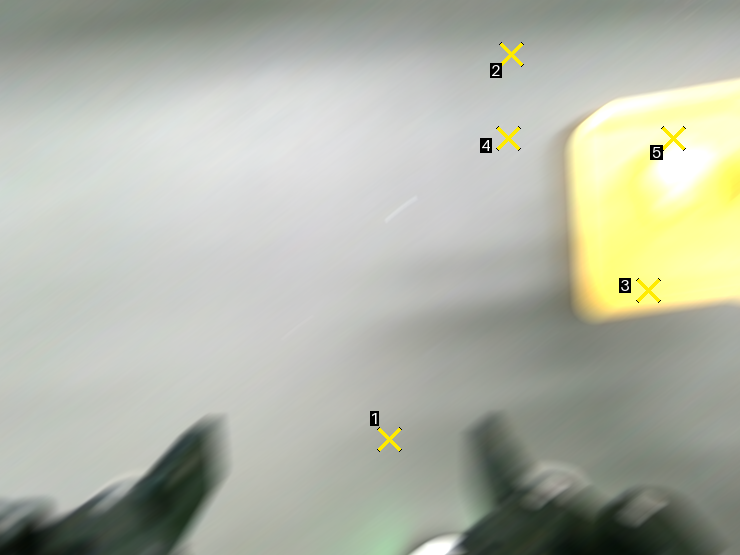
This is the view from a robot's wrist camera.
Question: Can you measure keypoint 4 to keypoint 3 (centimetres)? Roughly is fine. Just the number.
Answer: 29

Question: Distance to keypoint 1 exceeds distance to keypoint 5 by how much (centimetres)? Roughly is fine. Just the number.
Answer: 11

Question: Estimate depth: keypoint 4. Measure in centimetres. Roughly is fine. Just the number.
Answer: 57

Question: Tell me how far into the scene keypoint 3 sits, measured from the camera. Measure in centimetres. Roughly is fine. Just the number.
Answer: 61

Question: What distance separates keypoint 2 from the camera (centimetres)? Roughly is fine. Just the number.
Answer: 55

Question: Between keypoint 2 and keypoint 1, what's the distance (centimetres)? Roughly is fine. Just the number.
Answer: 55

